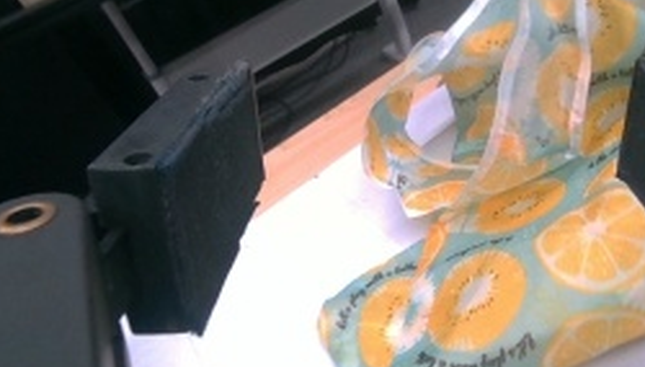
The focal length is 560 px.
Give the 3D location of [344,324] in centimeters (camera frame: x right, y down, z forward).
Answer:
(1.2, 6.9, 28.6)

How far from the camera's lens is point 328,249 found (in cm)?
33.8

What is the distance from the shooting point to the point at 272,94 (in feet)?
6.88

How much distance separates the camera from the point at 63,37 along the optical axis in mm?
1490

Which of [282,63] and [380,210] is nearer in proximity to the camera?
[380,210]

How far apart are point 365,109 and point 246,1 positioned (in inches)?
55.71

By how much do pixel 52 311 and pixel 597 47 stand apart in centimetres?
23.1

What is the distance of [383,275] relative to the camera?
0.973 ft

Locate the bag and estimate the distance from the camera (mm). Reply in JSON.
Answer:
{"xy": [589, 200], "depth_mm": 216}

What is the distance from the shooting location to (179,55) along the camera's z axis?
1656 millimetres

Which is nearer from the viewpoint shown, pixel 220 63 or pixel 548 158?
pixel 548 158

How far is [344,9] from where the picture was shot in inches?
70.82

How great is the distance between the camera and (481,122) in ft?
0.97

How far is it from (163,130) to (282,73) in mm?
2101

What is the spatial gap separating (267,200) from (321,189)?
5.3 cm

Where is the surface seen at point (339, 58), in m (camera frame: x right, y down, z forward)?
(0.067, -0.476, 2.118)

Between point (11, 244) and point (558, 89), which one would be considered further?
point (558, 89)

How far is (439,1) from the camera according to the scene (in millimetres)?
2079
